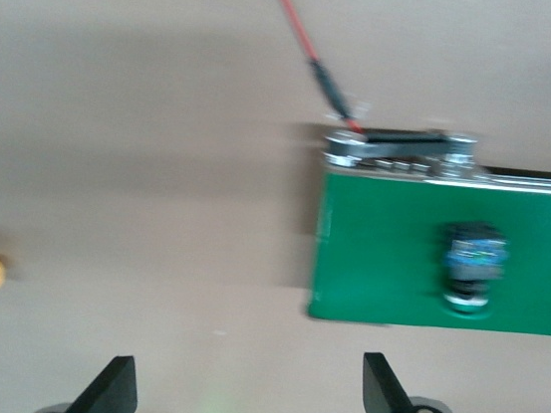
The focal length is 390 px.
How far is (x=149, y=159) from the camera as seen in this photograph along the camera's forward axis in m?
0.369

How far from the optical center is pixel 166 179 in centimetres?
37.8

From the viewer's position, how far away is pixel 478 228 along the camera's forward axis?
12.14 inches

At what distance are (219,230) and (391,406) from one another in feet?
1.011

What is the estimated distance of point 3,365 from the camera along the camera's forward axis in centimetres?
51.6

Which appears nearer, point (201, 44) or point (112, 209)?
point (201, 44)

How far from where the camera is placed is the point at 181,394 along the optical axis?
0.534m

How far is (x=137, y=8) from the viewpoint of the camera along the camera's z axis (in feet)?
1.012

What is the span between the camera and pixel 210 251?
0.417m

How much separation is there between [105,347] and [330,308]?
31.6cm

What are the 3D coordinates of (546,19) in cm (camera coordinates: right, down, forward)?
(21.2, -14.6, 30.3)

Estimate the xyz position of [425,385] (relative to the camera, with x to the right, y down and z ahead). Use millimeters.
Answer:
(203, 242, 511)

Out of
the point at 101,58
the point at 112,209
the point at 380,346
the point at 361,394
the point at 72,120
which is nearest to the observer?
the point at 101,58

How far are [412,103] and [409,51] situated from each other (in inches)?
1.68

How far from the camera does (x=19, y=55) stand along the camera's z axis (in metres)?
0.328

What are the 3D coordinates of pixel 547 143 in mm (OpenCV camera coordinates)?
(247, -57, 349)

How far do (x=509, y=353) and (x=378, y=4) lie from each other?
17.47 inches

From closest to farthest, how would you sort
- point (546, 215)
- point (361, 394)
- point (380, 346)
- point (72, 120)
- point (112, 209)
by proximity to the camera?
1. point (546, 215)
2. point (72, 120)
3. point (112, 209)
4. point (380, 346)
5. point (361, 394)

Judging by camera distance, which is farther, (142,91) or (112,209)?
(112,209)

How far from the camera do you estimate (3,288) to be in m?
0.450

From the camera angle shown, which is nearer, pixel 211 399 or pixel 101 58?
pixel 101 58

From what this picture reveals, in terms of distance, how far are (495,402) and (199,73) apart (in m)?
0.570

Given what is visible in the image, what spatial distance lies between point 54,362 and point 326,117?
0.479 meters
